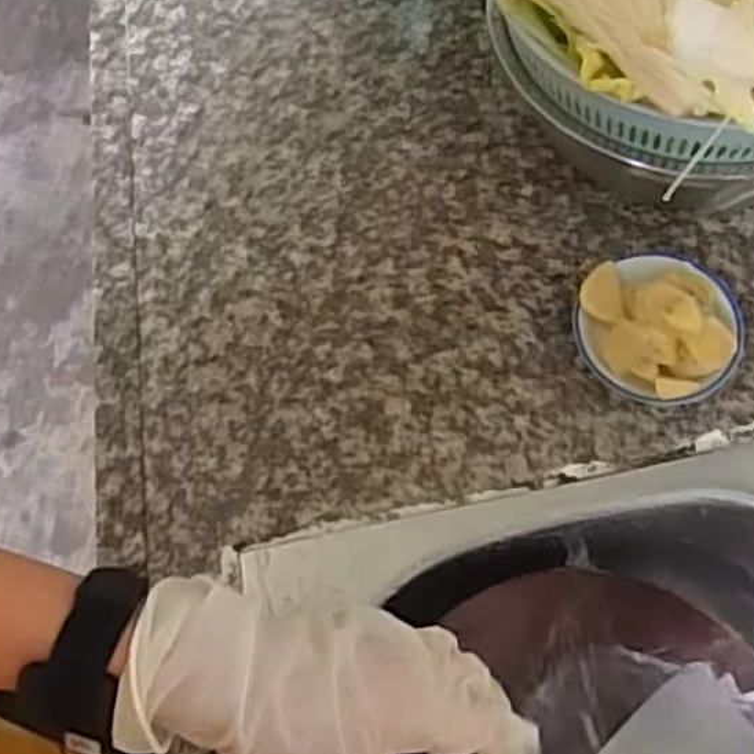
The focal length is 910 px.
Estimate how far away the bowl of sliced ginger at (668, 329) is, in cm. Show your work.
Endpoints: (573, 328), (742, 328)
Actual span ≈ 10.0 cm
Span in pixels = 742 - 573 = 169 px
Depth = focal length * actual span / span in pixels = 910 * 10.0 / 169 = 53.8 cm
